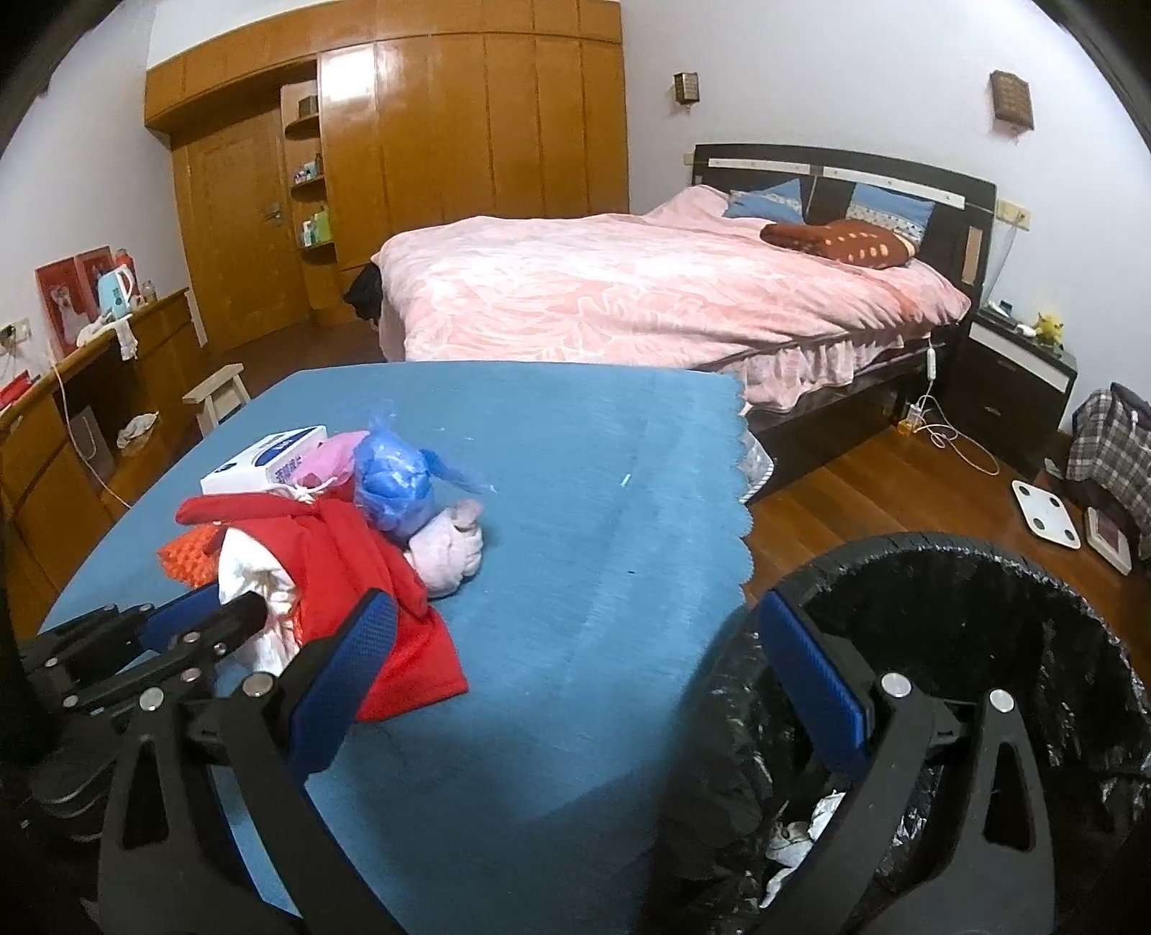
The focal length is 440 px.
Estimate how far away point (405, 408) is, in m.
0.407
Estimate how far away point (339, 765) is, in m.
0.143
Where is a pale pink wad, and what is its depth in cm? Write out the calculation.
Location: (450, 554)
Opposite edges: (434, 516), (471, 577)
Size in the image = sqrt((471 - 434)^2 + (577 - 516)^2) = 71 px
Real size ≈ 3.8 cm
Depth = focal length * real size / size in the image = 440 * 3.8 / 71 = 23.5 cm
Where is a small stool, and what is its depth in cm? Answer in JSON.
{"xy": [216, 396], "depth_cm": 136.1}
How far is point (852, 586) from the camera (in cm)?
19.8
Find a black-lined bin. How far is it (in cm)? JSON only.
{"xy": [936, 547], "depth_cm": 20.2}
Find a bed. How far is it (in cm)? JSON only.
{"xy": [648, 303], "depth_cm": 68.2}
